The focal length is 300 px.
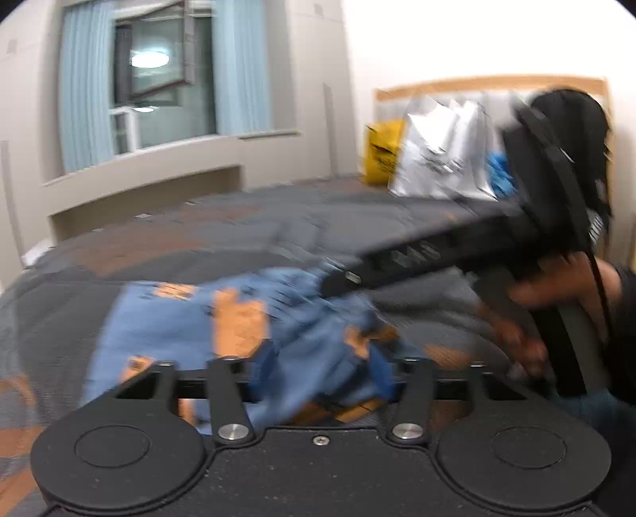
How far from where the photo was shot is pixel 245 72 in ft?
6.577

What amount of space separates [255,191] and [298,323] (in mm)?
1240

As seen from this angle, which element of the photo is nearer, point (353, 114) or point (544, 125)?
point (544, 125)

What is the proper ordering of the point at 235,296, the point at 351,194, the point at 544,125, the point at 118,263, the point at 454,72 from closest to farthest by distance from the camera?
the point at 544,125
the point at 235,296
the point at 118,263
the point at 351,194
the point at 454,72

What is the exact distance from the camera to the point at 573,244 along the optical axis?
131 mm

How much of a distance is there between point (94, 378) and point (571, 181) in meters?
0.302

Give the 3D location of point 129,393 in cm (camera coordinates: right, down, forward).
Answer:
(-6.4, 3.9, 7.6)

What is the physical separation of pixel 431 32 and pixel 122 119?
7.649 ft

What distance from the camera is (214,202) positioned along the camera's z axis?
1.180m

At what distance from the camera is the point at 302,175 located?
2.111 metres

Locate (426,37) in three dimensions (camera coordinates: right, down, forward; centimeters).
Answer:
(62.7, -145.9, 132.2)

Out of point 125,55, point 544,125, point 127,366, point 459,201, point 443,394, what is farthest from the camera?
point 125,55

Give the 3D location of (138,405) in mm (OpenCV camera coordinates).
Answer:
(-50, 35, 63)

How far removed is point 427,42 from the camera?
133.9 centimetres

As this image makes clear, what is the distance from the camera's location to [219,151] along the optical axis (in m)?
1.727

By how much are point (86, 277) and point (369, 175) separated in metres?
1.053

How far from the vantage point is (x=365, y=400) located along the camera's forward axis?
6.51 inches

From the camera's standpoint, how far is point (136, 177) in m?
1.473

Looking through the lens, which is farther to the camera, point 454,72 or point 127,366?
point 454,72

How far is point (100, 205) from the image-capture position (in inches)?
62.27

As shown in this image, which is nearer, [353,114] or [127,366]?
[127,366]

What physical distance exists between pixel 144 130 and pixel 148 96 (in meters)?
0.326

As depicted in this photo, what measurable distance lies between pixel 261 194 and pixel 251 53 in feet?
5.690
